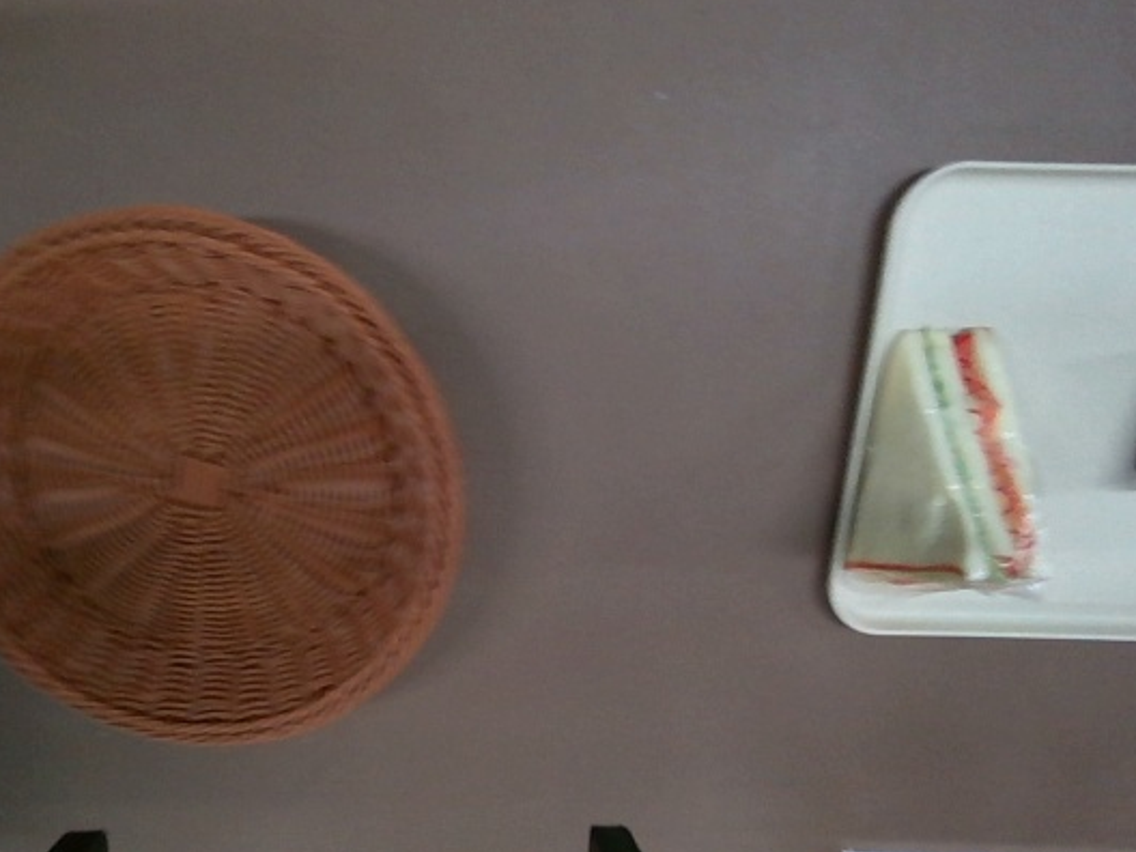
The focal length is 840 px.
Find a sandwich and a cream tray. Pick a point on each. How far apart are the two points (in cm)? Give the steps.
Sandwich: at (956, 459), depth: about 39.9 cm
Cream tray: at (1066, 244), depth: about 43.6 cm
Difference in the image plane: about 14.1 cm
Depth difference = 43.6 - 39.9 = 3.7 cm
Total distance = sqrt(difference in the image plane^2 + depth difference^2) = sqrt(14.1^2 + 3.7^2) = 14.6 cm
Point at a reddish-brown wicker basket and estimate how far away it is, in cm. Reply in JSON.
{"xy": [186, 472], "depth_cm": 46.9}
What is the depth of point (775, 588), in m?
0.504
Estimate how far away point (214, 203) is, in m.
0.437
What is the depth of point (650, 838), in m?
0.564
